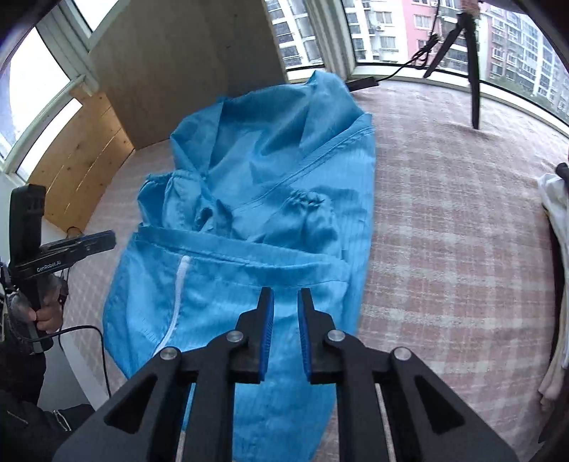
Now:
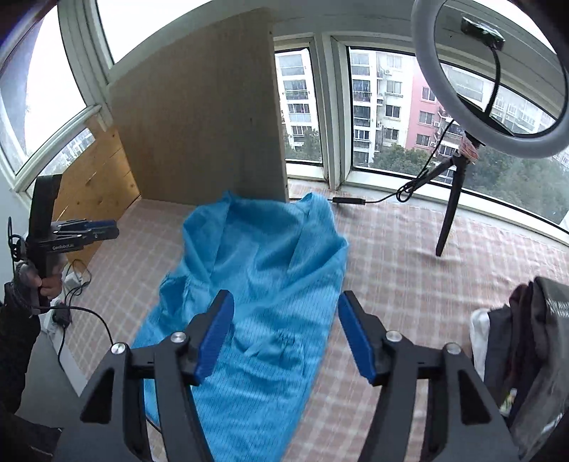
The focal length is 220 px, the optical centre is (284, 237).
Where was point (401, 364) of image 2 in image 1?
on the gripper
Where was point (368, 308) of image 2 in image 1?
[416, 177]
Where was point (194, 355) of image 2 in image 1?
on the gripper
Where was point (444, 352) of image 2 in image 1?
on the gripper
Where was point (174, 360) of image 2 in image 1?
on the gripper
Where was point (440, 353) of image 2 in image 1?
on the gripper
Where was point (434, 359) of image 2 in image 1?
on the gripper
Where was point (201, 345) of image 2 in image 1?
on the gripper
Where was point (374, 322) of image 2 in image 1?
on the gripper
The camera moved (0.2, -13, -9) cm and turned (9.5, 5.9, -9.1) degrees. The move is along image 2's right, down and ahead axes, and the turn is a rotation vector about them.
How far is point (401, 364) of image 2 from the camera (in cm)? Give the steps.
Match in image 1: it moves with the camera, so can't triangulate
Depth by eye ~ 5.9 cm
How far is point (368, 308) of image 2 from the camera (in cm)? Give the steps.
Match in image 1: (416, 177)
Lens distortion: too large to triangulate
Depth by eye ~ 34.6 cm
